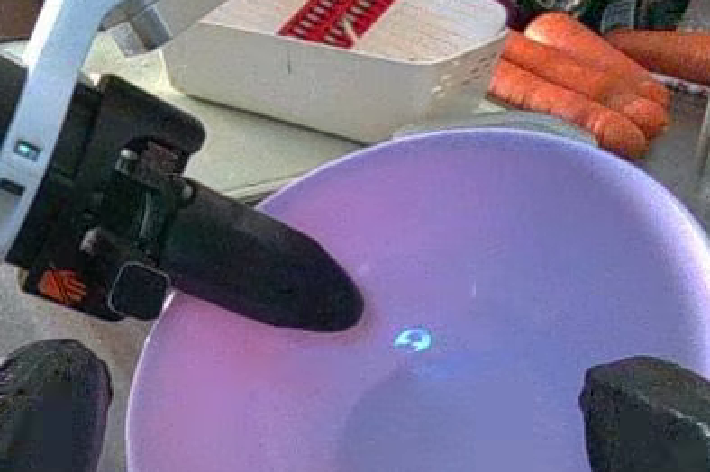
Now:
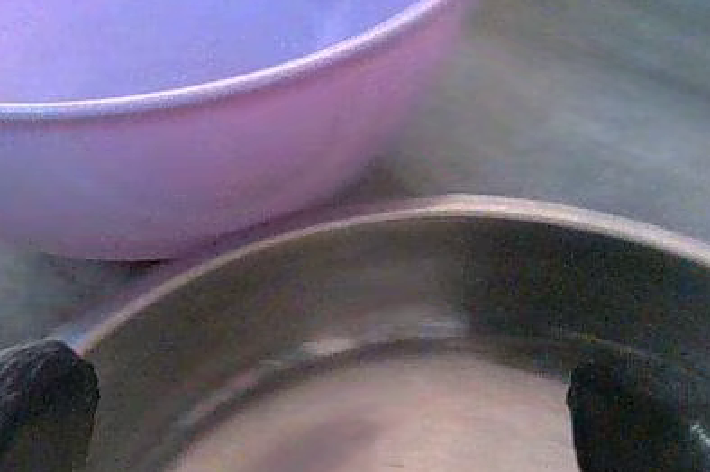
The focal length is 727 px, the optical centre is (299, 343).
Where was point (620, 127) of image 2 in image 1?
out of view
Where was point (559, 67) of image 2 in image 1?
out of view
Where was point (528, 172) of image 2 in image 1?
out of view
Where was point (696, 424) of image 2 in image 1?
on the gripper
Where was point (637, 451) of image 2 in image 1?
on the gripper
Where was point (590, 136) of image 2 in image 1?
out of view
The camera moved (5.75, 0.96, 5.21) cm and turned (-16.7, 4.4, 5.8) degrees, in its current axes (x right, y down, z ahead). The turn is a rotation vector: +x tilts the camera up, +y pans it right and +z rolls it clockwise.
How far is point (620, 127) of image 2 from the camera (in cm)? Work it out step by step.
Same point in image 1: out of view, so can't triangulate
Depth by eye ~ 18.5 cm
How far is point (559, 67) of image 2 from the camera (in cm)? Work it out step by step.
Same point in image 1: out of view, so can't triangulate
Depth by eye ~ 20.2 cm
